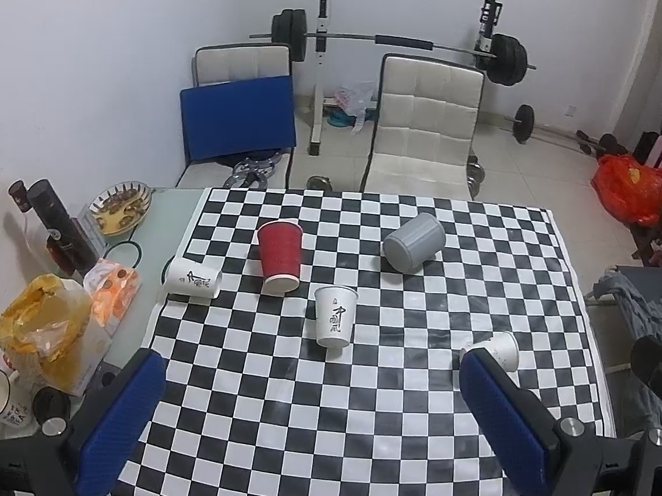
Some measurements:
- real length of the red cup located at [279, 237]: 14.1 cm
- real length of the white printed cup located at [335, 303]: 10.4 cm
- real length of the grey cup located at [419, 240]: 12.6 cm
- grip width for the red cup located at [279, 237]: 7.5 cm
- true width of the white printed cup located at [335, 303]: 6.5 cm
